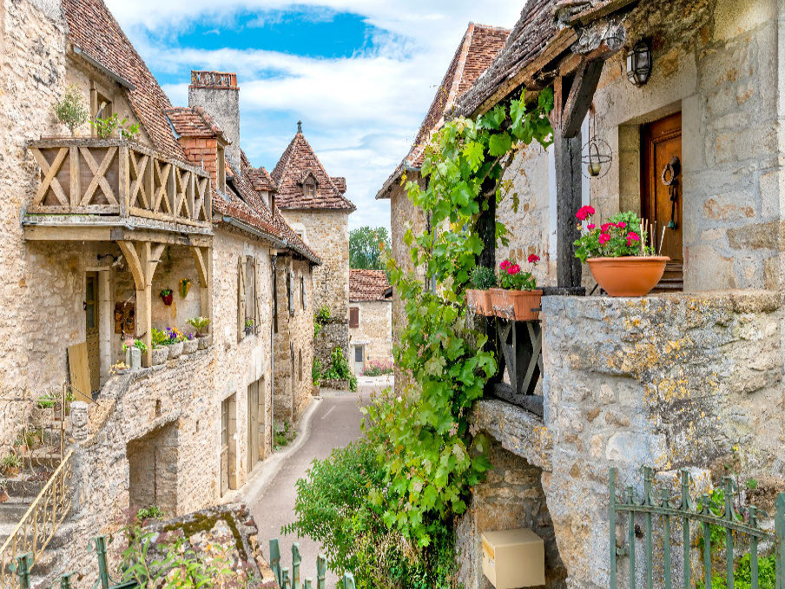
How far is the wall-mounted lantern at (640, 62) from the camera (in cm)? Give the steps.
Edges: (640, 41), (640, 86)
Real size ≈ 34.1 cm
Size in the image = 86 - 41 = 45 px
Focal length ≈ 620 px
Depth = focal length · real size / size in the image = 620 · 34.1 / 45 = 469.8 cm
